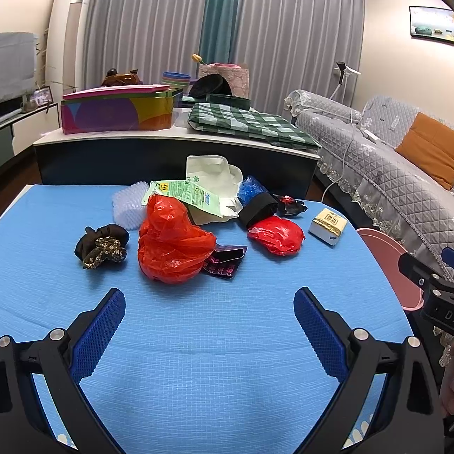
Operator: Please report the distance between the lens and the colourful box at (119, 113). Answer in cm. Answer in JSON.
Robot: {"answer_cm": 33.6}
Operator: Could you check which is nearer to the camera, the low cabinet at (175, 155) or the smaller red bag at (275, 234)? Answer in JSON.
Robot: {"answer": "smaller red bag"}
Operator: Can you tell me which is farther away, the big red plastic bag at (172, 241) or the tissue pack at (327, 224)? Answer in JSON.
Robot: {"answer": "tissue pack"}
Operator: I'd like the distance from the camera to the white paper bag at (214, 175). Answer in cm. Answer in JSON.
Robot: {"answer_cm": 37.2}
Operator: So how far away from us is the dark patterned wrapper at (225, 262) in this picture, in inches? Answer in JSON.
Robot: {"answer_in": 10.3}
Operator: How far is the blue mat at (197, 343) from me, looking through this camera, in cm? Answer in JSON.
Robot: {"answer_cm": 18.7}
